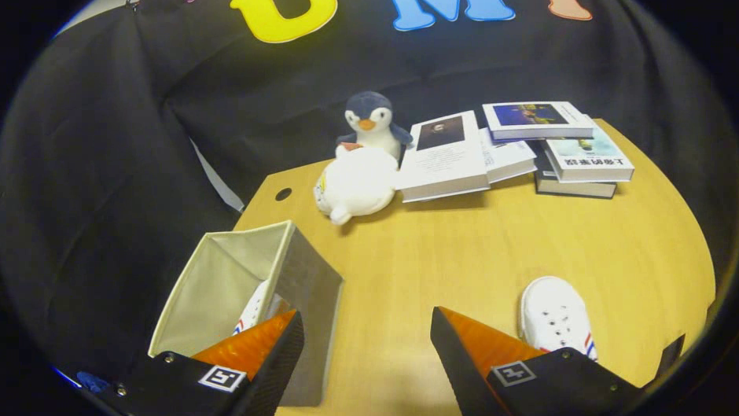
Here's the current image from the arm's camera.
Find the depth of the point at (455, 307). In centimetres, please. Digits only. Answer: 31.9
Where along the depth axis is the point at (262, 71), counting from the camera? In centimetres, please. Digits only. Answer: 66.0
how far the point at (362, 295) from the point at (193, 86)
In centimetres, please. Digits only. Answer: 98.0
